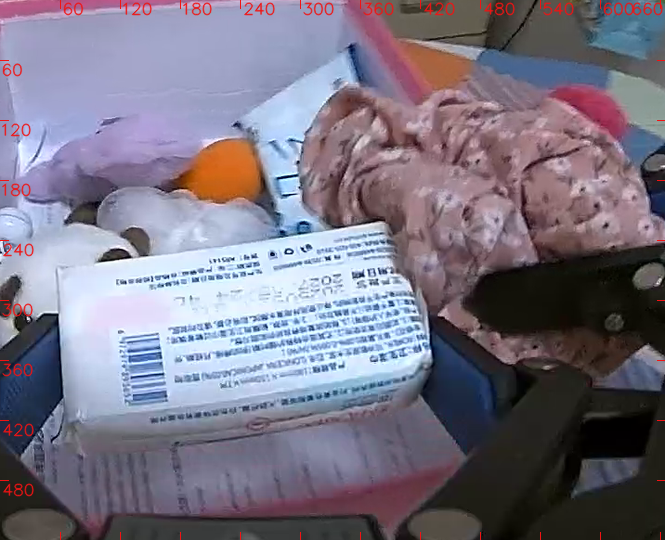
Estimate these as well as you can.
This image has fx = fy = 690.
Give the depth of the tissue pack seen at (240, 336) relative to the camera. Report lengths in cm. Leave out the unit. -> 13.3
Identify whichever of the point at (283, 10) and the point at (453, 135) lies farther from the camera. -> point at (283, 10)
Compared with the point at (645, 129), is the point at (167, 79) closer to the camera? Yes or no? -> Yes.
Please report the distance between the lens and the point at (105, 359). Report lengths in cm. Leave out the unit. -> 12.6
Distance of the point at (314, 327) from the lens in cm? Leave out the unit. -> 13.6
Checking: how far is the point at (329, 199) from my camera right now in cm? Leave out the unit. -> 17.8
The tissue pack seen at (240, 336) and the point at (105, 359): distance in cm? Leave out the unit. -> 2.6
